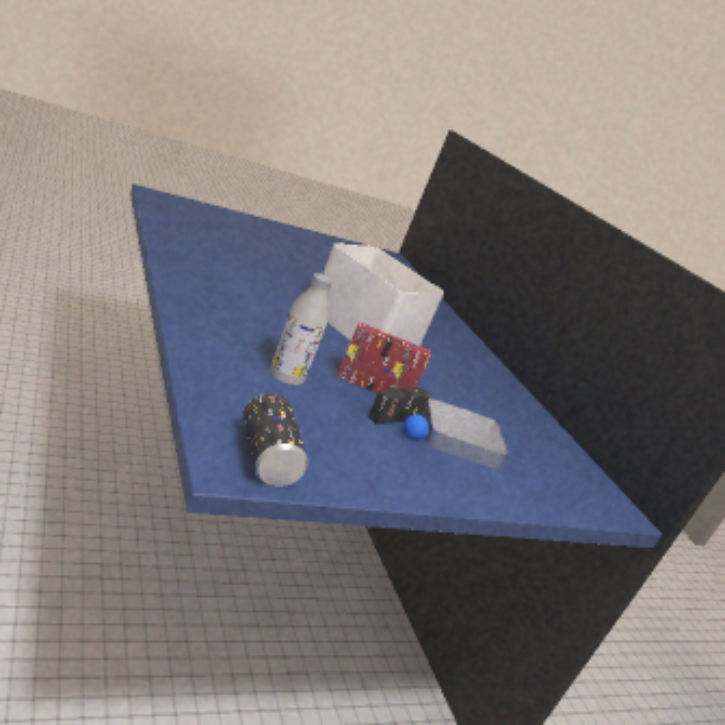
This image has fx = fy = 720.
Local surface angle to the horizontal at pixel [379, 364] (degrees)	90 degrees
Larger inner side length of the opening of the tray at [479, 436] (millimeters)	120 millimetres
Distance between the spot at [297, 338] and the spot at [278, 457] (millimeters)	288 millimetres
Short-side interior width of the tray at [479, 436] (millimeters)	107 millimetres
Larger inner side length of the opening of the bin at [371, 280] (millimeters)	202 millimetres
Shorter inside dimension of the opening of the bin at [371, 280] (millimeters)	131 millimetres
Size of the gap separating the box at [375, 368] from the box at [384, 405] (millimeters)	20 millimetres
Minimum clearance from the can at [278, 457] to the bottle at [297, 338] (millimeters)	158 millimetres
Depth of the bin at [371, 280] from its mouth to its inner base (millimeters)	138 millimetres
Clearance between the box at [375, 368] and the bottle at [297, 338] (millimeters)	66 millimetres
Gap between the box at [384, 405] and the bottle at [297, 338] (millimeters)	117 millimetres
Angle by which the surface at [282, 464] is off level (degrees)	90 degrees
